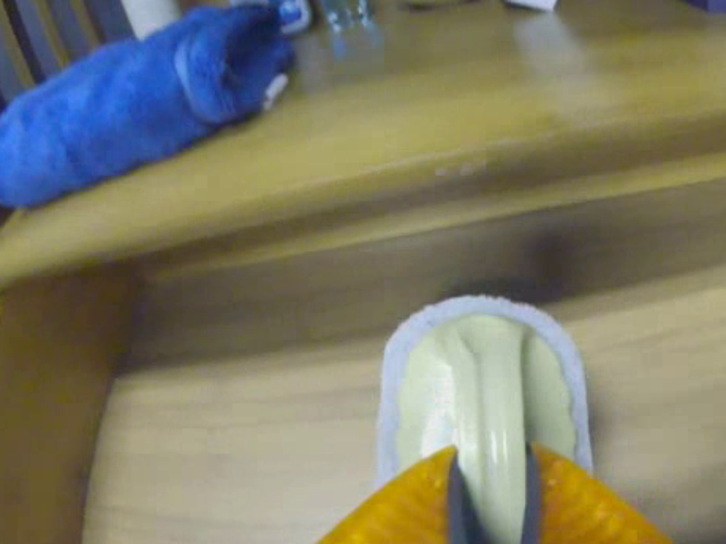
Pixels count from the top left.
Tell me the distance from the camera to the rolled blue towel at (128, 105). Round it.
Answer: It's about 0.21 m away.
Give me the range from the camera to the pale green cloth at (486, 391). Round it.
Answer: Around 0.14 m.
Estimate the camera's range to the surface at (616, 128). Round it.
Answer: The depth is 0.15 m.
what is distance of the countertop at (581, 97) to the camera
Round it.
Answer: Somewhere near 0.17 m.
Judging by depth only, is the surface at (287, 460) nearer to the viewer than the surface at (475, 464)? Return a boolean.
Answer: False
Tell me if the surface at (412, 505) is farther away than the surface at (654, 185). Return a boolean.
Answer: False
